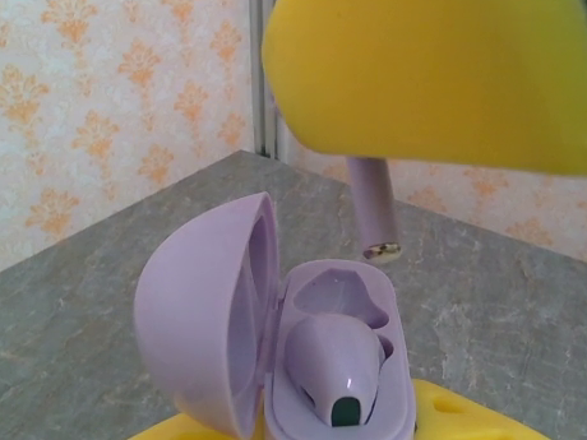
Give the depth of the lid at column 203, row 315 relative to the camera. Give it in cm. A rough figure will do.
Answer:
Looks like 6 cm.
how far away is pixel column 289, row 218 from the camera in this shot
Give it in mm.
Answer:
Its depth is about 606 mm.
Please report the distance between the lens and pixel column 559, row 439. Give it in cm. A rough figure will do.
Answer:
35 cm from the camera.
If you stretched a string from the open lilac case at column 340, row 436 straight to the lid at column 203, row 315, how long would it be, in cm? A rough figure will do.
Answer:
Best guess: 2 cm.
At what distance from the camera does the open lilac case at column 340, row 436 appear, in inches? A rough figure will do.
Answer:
It's 2 in away.
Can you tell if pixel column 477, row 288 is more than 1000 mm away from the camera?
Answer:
no
